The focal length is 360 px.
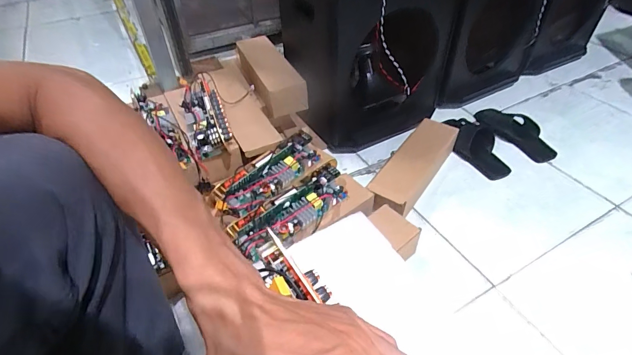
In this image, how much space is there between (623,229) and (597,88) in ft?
2.061

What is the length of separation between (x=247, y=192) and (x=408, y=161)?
1.205ft

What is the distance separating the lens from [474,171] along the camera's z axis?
900 millimetres

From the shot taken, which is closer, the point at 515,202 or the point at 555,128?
the point at 515,202

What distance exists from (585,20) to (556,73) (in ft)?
0.777

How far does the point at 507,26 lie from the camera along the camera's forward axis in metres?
1.140

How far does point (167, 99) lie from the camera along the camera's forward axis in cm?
88.7

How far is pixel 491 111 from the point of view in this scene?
101.4 centimetres

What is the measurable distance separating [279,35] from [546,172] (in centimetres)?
95.5

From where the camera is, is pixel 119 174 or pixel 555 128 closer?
pixel 119 174

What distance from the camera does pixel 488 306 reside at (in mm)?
644

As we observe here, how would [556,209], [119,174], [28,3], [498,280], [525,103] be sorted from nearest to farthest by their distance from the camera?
[119,174]
[498,280]
[556,209]
[525,103]
[28,3]

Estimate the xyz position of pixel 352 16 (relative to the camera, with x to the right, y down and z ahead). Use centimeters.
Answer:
(10.8, -48.2, 107.7)

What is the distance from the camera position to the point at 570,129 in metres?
0.999

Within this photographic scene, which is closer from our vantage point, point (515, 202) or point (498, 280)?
point (498, 280)

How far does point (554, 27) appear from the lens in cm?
128.8

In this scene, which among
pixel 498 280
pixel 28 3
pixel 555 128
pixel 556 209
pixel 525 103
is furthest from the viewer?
pixel 28 3

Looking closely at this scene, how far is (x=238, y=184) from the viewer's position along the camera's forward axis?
0.720 metres

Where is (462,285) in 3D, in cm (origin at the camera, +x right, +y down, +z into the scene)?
(27.2, 20.1, 66.8)

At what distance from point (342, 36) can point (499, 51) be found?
20.62 inches

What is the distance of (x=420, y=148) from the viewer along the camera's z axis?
84.7cm

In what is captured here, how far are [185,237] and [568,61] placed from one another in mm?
1489

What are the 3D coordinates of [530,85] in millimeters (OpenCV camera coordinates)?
(697, -298, 1169)
